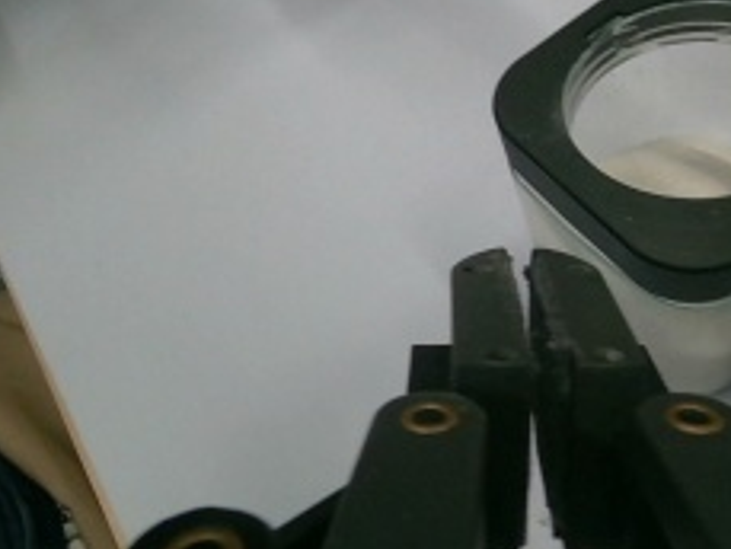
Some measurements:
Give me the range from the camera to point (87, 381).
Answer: The distance between the lens and point (87, 381) is 10.7 inches.
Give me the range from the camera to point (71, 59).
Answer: The distance between the lens and point (71, 59) is 15.1 inches.
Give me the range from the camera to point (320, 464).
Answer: The distance between the lens and point (320, 464) is 8.6 inches.
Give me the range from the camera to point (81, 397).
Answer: The distance between the lens and point (81, 397) is 10.6 inches.
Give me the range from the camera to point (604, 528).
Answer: The distance between the lens and point (604, 528) is 3.0 inches.
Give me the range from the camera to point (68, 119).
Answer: The distance between the lens and point (68, 119) is 14.1 inches.
